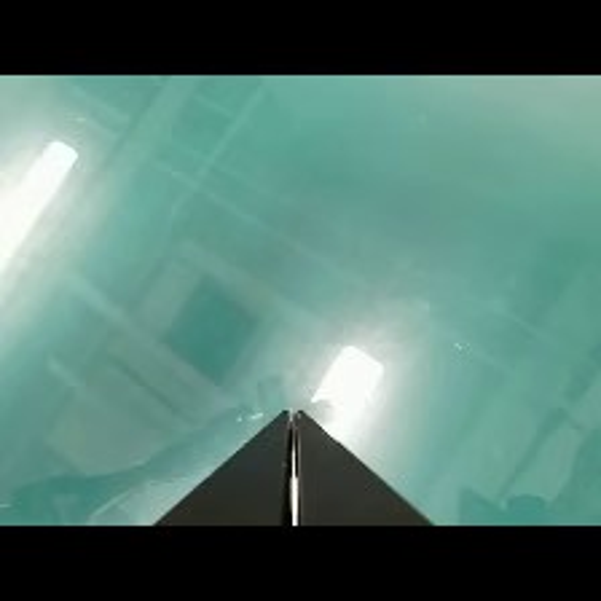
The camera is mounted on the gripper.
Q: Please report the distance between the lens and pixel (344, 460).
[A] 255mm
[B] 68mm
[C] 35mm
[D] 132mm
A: D
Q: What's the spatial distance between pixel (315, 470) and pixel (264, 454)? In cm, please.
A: 1.3cm
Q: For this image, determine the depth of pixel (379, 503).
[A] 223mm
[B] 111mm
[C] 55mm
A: B
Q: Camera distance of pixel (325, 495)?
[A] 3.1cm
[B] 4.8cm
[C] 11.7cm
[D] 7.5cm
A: C
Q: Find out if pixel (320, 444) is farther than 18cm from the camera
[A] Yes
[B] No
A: B
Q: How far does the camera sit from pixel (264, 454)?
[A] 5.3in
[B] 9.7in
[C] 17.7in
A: A
